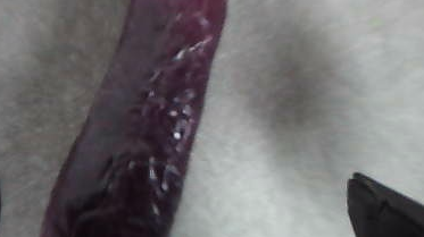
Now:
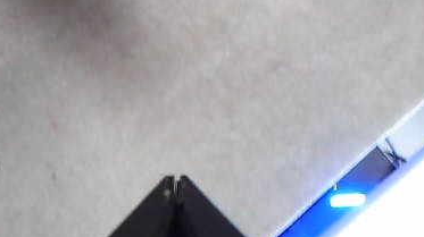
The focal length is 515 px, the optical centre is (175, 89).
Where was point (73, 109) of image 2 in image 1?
out of view
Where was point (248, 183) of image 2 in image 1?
out of view
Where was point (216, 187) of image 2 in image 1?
out of view
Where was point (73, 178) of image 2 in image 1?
out of view
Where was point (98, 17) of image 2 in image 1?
out of view
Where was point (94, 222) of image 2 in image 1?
out of view
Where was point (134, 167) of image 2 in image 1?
out of view
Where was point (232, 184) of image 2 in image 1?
out of view
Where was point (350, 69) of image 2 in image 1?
out of view
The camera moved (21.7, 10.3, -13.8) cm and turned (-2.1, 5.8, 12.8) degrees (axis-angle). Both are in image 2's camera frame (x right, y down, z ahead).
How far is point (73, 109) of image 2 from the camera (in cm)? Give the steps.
Match in image 1: out of view, so can't triangulate
Estimated depth ≈ 33.7 cm
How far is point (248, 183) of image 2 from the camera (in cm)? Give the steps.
Match in image 1: out of view, so can't triangulate
Estimated depth ≈ 34.0 cm
